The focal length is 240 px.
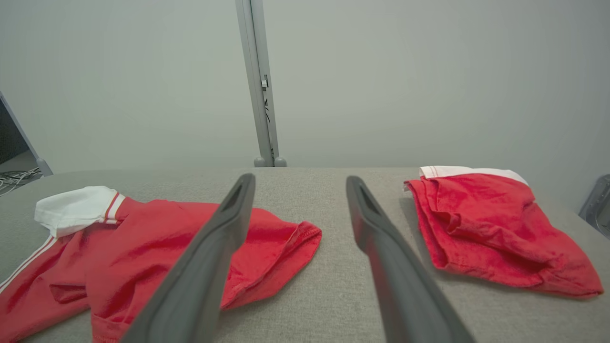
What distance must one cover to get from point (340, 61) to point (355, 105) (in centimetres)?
12.5

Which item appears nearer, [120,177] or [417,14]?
[120,177]

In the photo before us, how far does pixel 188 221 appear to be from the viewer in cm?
22.8

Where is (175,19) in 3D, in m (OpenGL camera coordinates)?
(-0.343, 0.400, -0.607)

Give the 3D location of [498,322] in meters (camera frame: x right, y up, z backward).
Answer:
(0.167, -0.132, -0.188)

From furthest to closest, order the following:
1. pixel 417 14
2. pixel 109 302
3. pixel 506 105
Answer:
1. pixel 506 105
2. pixel 417 14
3. pixel 109 302

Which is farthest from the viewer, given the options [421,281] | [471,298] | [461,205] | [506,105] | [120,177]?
[506,105]

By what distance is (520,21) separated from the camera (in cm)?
50.4

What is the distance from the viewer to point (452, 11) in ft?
1.704

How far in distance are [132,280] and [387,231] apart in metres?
0.211

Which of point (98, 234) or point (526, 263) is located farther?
point (98, 234)

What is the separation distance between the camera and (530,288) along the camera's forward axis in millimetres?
204

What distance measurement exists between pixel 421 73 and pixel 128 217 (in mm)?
673

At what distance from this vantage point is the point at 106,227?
29.5 cm

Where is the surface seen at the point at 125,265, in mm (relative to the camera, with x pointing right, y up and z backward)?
(-150, -81, -189)

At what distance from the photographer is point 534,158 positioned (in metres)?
0.653

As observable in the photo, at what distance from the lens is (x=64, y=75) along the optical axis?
727mm

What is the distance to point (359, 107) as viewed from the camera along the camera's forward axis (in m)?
0.657

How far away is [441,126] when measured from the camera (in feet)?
2.134

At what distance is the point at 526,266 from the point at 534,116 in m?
0.610

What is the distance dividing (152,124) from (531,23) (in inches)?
42.86

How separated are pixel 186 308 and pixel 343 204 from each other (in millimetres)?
297

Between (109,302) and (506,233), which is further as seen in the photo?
(506,233)
